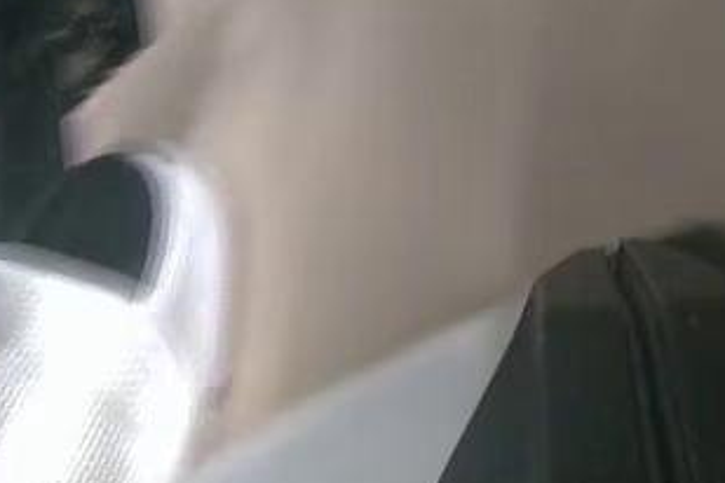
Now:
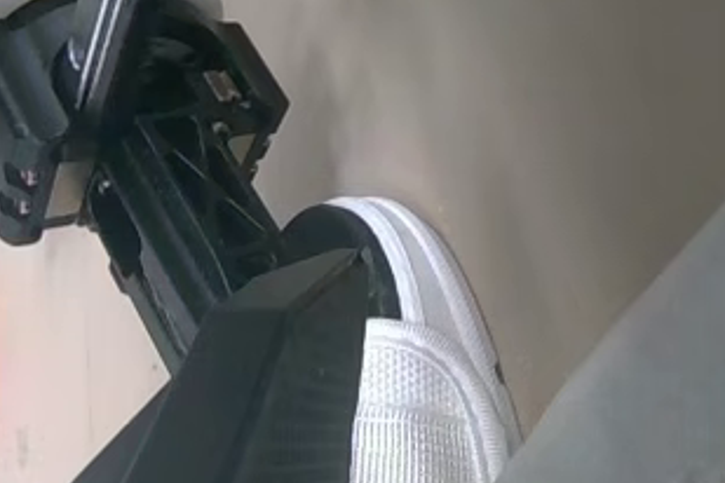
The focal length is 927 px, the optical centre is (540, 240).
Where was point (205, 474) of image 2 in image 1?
on the gripper
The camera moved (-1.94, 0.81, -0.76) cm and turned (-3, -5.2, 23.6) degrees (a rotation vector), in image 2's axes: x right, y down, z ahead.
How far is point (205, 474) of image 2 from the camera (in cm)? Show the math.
Same point in image 1: it moves with the camera, so can't triangulate
Depth by eye: about 6.2 cm
